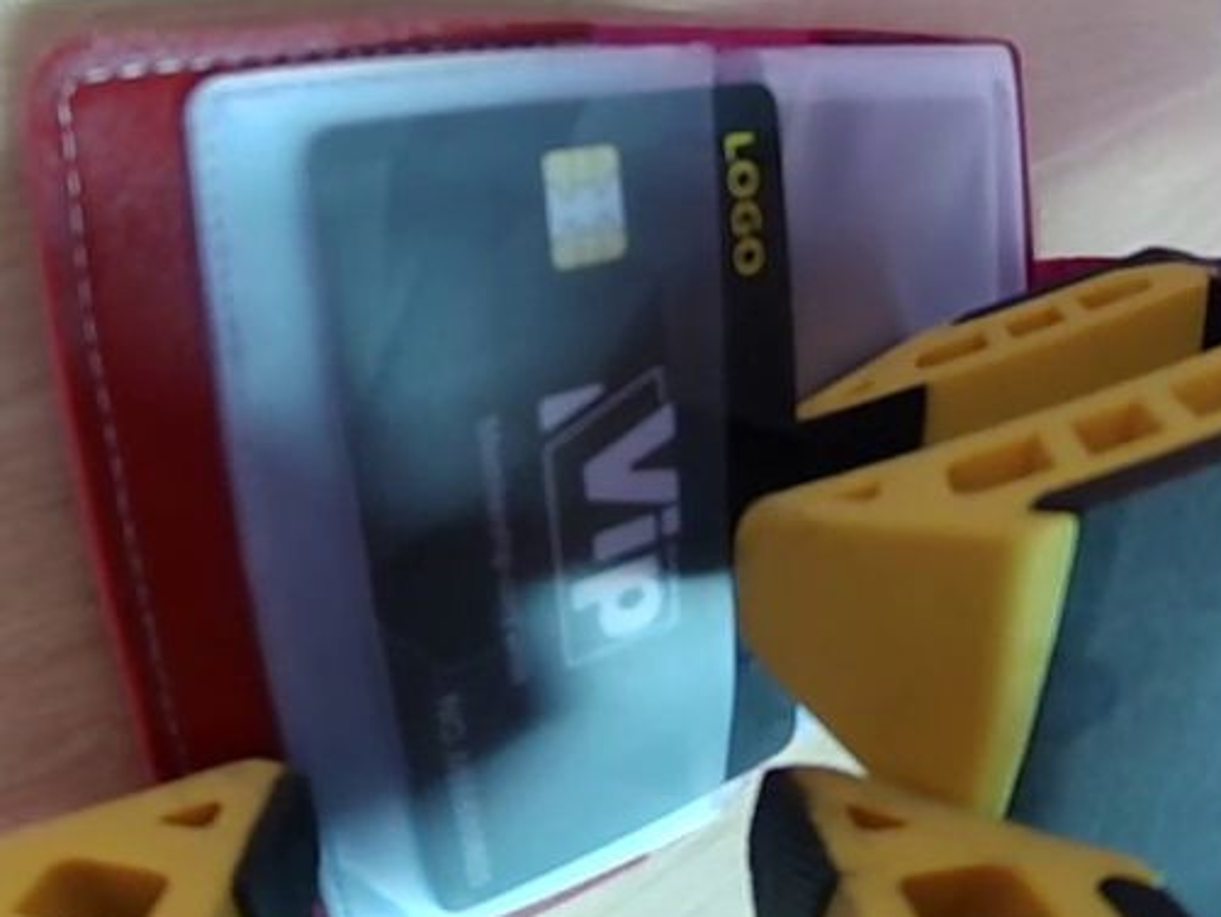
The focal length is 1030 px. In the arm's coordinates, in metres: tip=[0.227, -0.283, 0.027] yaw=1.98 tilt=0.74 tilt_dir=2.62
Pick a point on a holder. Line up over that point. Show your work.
Holder: pixel (105, 351)
Going straight down, the gripper lands at: (471, 764)
Offset right in the picture ≈ -0.035 m
Offset up in the picture ≈ 0.046 m
Picture right, in the arm's axes = (cos(yaw), sin(yaw)) = (cos(1.98), sin(1.98)) = (-0.398, 0.917)
Picture up, in the arm's axes = (-sin(yaw), cos(yaw)) = (-0.917, -0.398)
Move = offset right × picture right + offset up × picture up = -0.035 × (-0.398, 0.917) + 0.046 × (-0.917, -0.398) = (-0.028, -0.050) m
Goal = tip + move = (0.227, -0.283) + (-0.028, -0.050) = (0.199, -0.333) m
Distance to move = √((-0.028)² + (-0.050)²) = 0.057 m
Lined up to begin with (within 0.02 m)? 0.057 ≥ 0.02, so no
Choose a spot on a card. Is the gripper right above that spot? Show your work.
Card: pixel (507, 521)
Going straight down, the gripper lands at: (471, 764)
Offset right in the picture ≈ 0.003 m
Offset up in the picture ≈ 0.027 m
Picture right, in the arm's axes = (cos(yaw), sin(yaw)) = (cos(1.98), sin(1.98)) = (-0.398, 0.917)
Picture up, in the arm's axes = (-sin(yaw), cos(yaw)) = (-0.917, -0.398)
Move = offset right × picture right + offset up × picture up = 0.003 × (-0.398, 0.917) + 0.027 × (-0.917, -0.398) = (-0.026, -0.008) m
Goal = tip + move = (0.227, -0.283) + (-0.026, -0.008) = (0.201, -0.291) m
Distance to move = √((-0.026)² + (-0.008)²) = 0.027 m
Lined up (within 0.02 m)? 0.027 ≥ 0.02, so no
